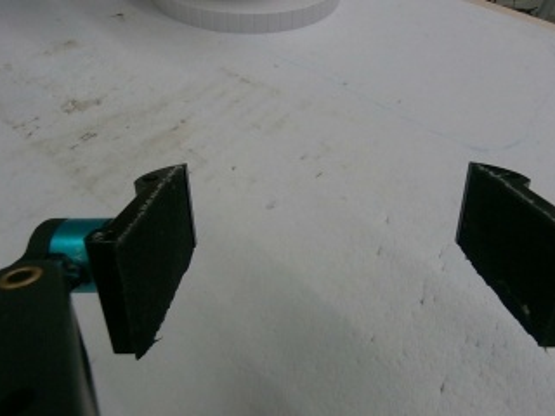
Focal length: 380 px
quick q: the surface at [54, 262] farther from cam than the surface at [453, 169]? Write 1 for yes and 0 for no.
0
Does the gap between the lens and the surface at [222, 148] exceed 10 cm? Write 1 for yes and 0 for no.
1
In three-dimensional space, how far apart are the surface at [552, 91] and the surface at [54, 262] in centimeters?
about 31.2 cm
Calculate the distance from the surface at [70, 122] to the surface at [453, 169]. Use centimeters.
about 21.3 cm
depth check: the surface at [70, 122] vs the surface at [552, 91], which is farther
the surface at [552, 91]
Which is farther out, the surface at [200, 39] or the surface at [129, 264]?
the surface at [200, 39]
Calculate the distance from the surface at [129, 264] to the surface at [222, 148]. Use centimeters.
about 13.6 cm
